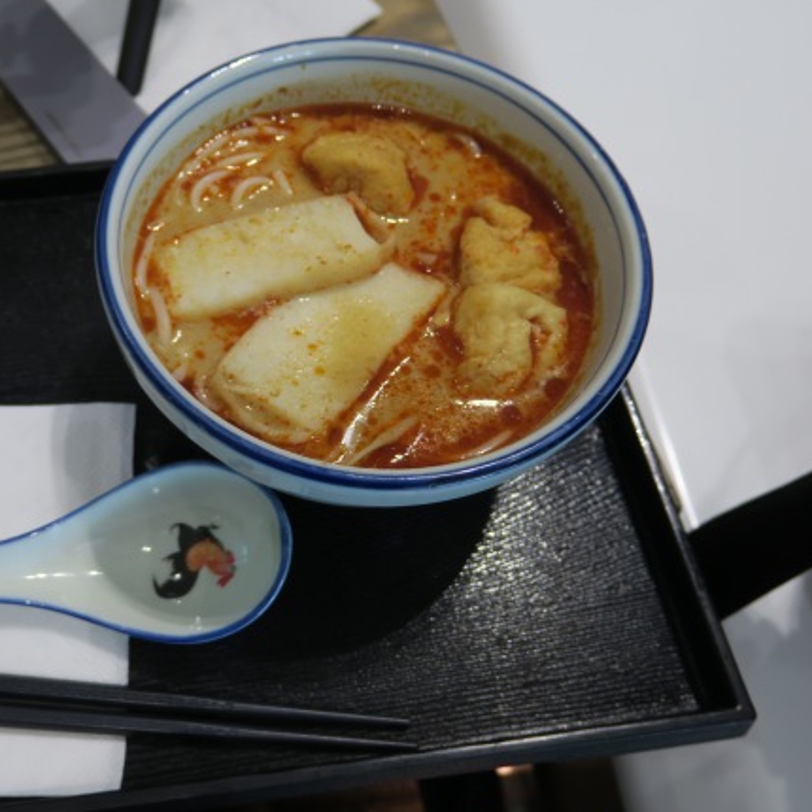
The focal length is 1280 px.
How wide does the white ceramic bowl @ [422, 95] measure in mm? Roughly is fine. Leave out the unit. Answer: 168
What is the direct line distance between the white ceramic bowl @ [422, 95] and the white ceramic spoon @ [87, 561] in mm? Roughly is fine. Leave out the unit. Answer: 185
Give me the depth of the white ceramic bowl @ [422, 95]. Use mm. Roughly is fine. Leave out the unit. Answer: 417
